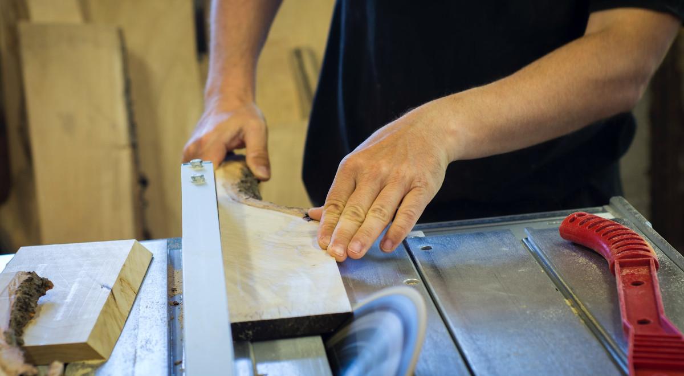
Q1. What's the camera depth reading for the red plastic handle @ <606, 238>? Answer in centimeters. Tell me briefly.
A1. The camera sees the red plastic handle @ <606, 238> at a depth of 103.0 centimeters.

